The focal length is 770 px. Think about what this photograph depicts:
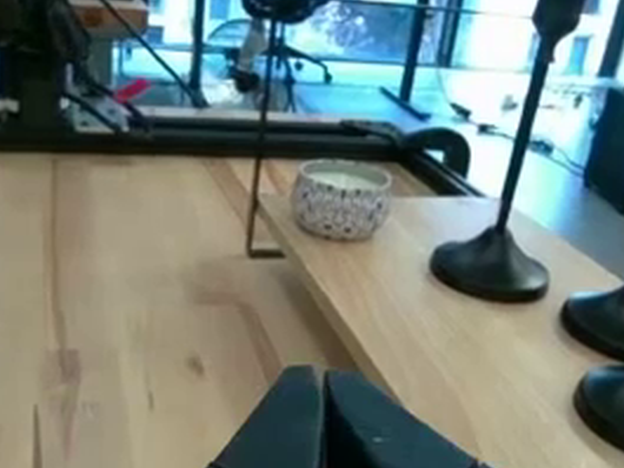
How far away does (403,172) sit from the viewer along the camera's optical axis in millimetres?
795

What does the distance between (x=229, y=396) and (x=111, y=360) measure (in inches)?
2.70

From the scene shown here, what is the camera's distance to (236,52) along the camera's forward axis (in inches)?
149.07

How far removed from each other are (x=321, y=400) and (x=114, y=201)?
1.803 ft

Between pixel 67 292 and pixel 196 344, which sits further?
pixel 67 292

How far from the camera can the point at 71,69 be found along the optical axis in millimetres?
734

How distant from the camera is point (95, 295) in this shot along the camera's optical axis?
18.40 inches

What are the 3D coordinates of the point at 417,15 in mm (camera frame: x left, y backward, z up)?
(-551, -4159, 1150)

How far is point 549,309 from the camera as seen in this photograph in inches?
16.67

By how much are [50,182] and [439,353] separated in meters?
0.41

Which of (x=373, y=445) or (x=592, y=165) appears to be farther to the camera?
(x=592, y=165)

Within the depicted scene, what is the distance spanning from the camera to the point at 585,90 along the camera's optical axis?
4.39 metres

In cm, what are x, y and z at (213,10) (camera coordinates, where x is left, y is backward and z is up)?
(49.5, -383.4, 110.0)

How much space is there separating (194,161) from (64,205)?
0.571 feet

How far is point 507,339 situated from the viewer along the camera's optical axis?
383 millimetres

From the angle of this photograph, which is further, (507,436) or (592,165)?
(592,165)

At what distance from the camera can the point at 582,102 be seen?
443.1 centimetres

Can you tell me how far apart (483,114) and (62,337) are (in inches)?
161.25

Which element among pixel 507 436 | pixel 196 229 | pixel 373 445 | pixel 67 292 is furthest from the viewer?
pixel 196 229

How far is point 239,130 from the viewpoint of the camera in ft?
2.68

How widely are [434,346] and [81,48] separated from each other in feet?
1.57

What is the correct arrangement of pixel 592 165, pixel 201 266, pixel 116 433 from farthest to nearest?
pixel 592 165, pixel 201 266, pixel 116 433

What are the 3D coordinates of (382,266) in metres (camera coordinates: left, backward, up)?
(-0.040, -0.447, -0.020)
